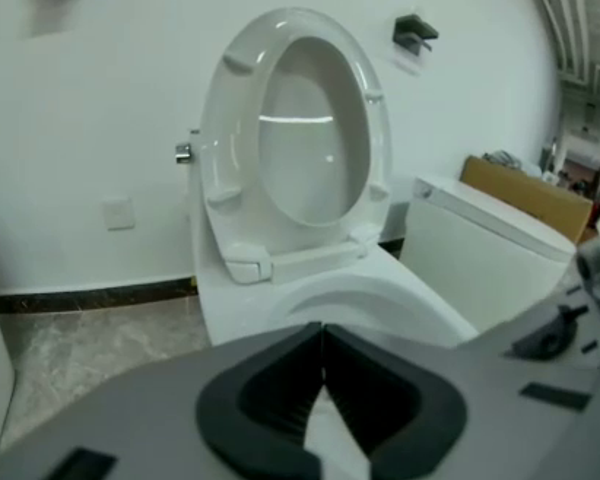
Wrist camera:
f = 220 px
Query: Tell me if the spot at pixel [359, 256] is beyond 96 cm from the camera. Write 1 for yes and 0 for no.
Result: 0
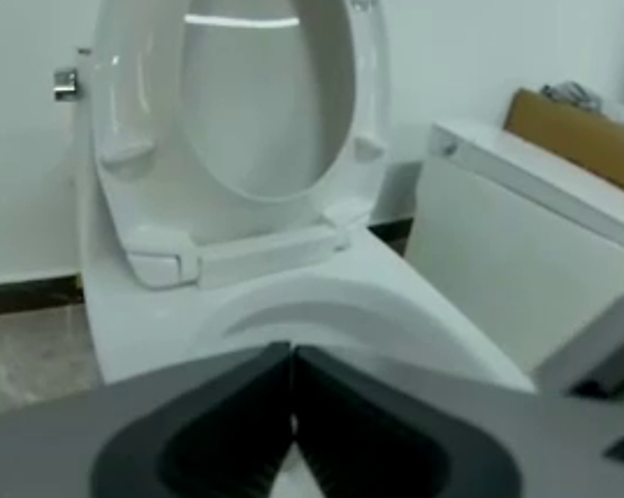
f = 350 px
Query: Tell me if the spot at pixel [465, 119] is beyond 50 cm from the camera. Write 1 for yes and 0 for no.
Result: 1
